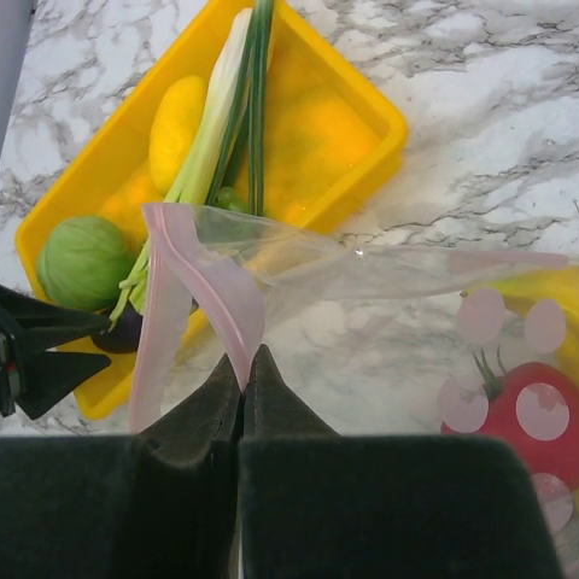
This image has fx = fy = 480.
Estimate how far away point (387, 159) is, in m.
0.34
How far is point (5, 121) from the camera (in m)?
0.73
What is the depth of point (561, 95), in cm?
34.0
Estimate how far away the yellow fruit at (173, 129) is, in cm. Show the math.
Actual size ≈ 11.3 cm
Endpoints: (154, 183), (193, 76)
Size in pixels = √((193 - 154)² + (183 - 76)²) = 114 px
Depth = focal length · actual size / size in pixels = 480 · 11.3 / 114 = 47.6 cm
